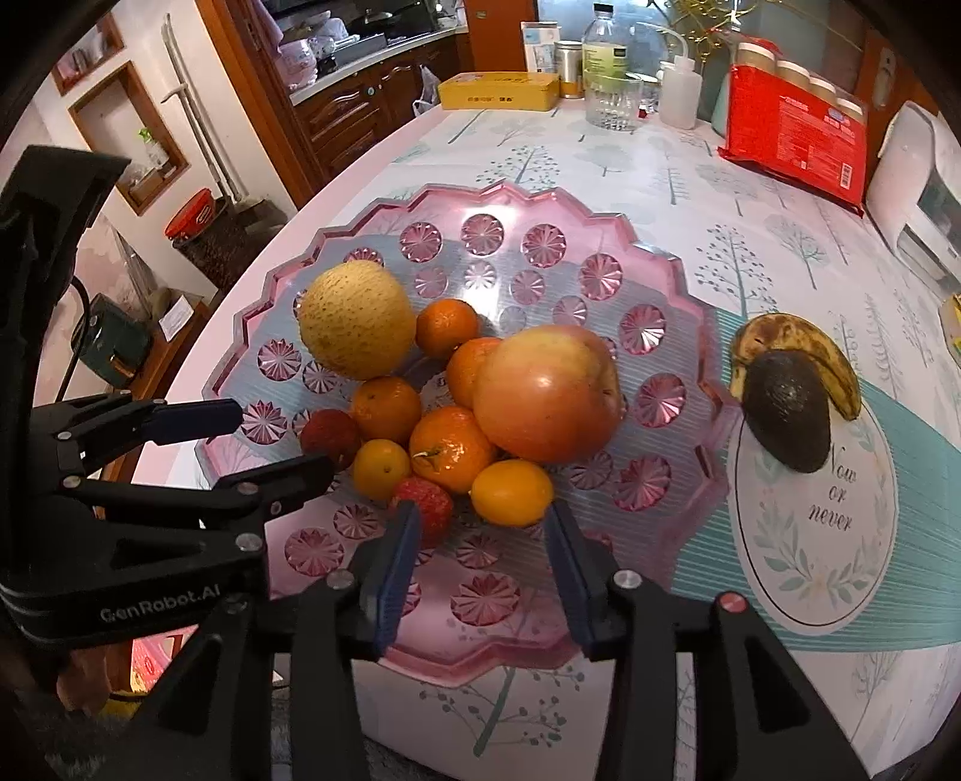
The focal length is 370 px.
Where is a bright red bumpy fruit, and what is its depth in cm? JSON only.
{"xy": [435, 505], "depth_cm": 15.6}
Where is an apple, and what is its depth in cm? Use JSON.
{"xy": [548, 402], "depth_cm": 14.0}
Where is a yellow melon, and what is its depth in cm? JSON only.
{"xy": [355, 315], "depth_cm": 16.3}
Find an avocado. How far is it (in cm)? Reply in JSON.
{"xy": [785, 397], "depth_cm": 15.4}
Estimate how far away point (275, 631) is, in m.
0.062
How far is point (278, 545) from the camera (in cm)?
14.9
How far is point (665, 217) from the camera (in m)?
0.282
